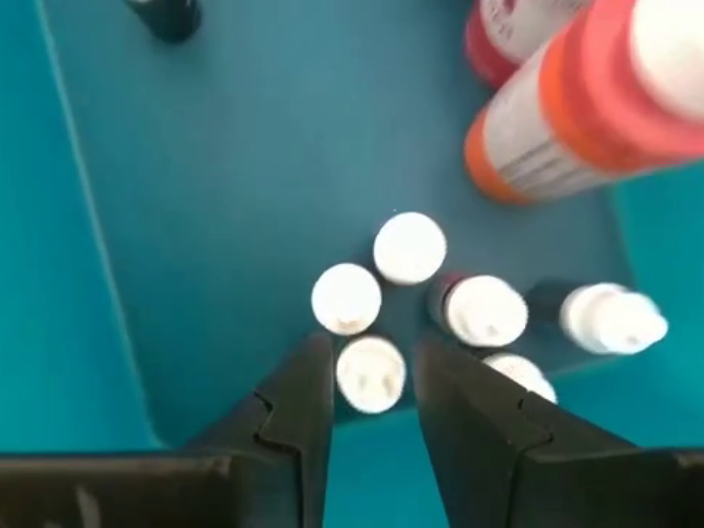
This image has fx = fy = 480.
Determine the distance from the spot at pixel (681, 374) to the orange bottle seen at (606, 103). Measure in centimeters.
9.7 centimetres
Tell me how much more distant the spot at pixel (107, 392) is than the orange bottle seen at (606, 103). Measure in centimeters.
5.8 centimetres
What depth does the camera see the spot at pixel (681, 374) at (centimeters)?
14.0 centimetres
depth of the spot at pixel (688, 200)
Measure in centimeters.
13.6 centimetres
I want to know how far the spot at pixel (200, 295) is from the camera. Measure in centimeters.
15.6 centimetres
